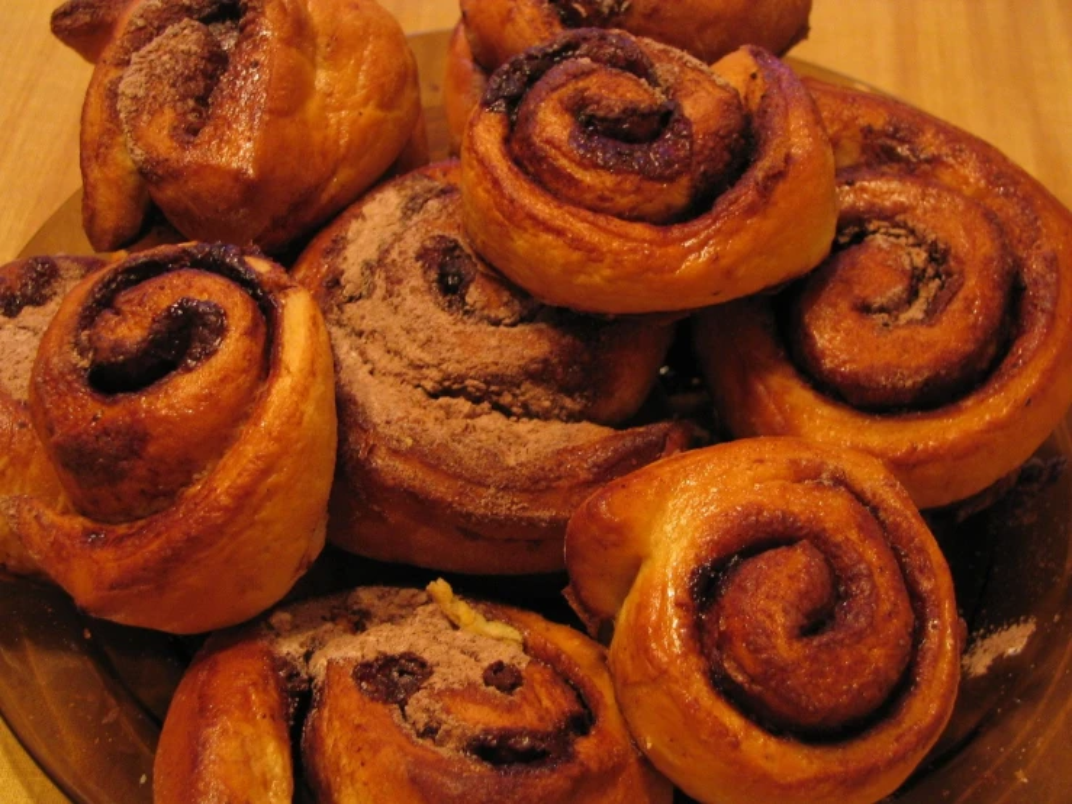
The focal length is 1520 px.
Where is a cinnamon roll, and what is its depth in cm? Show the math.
Pixel: (467, 392)
Edges: (354, 206), (560, 566)
Size in the image = √((560 − 354)² + (566 − 206)²) = 415 px
Real size ≈ 8.5 cm
Depth = focal length × real size ÷ size in the image = 1520 × 8.5 ÷ 415 = 31.1 cm
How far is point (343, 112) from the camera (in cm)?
33.8
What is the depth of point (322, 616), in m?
0.302
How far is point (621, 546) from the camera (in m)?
0.283
